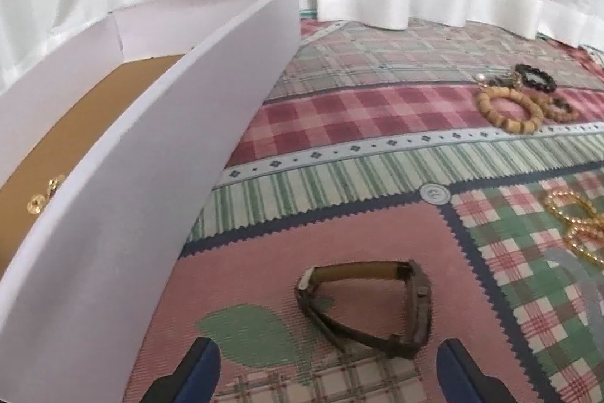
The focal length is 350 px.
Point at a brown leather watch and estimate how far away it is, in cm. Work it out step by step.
Pixel: (407, 272)
Endpoints: (302, 311), (431, 309)
Size in the image = sqrt((431 - 302)^2 + (311 - 309)^2) = 129 px
Real size: about 6.8 cm
Depth = focal length * real size / size in the image = 350 * 6.8 / 129 = 18.4 cm
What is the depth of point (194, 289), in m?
0.200
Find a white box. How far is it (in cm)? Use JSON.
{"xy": [51, 347], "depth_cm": 10.6}
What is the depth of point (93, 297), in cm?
13.4
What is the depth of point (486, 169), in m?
0.262
